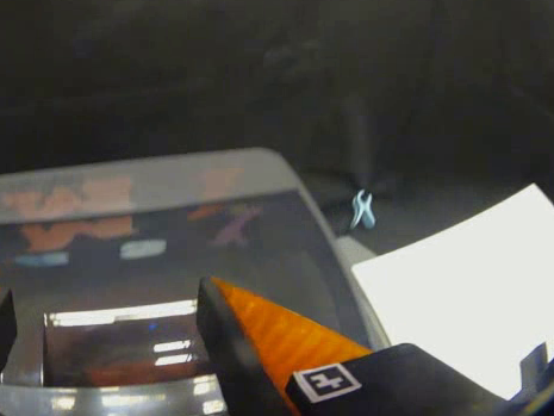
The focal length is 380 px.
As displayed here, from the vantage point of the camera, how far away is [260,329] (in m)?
0.13

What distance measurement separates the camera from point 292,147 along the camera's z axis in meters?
0.98

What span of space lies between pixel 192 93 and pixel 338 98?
38.9cm

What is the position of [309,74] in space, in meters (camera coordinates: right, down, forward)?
(0.091, -0.335, 0.838)

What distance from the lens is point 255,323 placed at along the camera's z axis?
133 millimetres

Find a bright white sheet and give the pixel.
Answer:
(474, 293)

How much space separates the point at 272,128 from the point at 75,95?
0.46 meters

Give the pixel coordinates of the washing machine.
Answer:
[116,411]

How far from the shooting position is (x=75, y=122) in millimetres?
664

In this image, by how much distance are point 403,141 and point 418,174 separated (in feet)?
0.73

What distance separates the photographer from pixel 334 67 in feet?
2.80

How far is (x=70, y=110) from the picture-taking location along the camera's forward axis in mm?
641

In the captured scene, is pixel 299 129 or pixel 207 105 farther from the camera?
pixel 299 129

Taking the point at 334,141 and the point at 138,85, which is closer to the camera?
the point at 138,85

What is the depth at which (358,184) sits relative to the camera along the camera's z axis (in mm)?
1218

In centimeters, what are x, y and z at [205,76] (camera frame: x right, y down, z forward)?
(-13.5, -30.1, 72.4)

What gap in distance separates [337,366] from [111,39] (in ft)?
2.27

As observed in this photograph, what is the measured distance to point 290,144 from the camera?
96.9 cm

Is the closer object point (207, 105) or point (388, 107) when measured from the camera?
point (207, 105)
